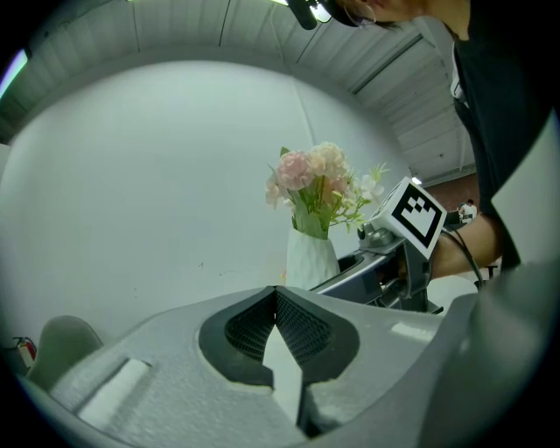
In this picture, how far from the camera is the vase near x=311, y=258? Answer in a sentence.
Measured from the camera, the vase near x=311, y=258 is 14.2 cm away.
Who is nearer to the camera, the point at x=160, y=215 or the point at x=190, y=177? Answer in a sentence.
In the comparison between the point at x=160, y=215 and the point at x=190, y=177, the closer to the camera is the point at x=160, y=215.
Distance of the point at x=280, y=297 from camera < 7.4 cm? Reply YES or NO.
NO
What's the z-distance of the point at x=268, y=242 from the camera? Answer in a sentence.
The point at x=268, y=242 is at a depth of 46.6 cm.
